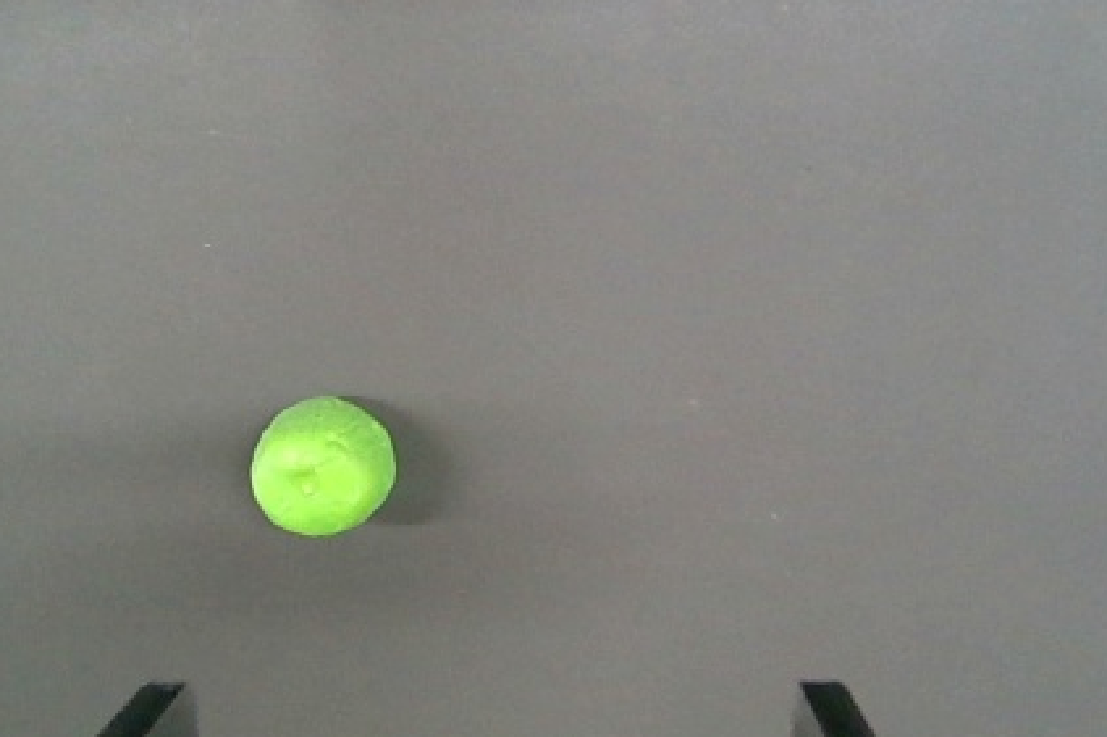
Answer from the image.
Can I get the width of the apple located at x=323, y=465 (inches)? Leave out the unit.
3
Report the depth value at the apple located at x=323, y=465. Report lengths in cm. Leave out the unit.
54
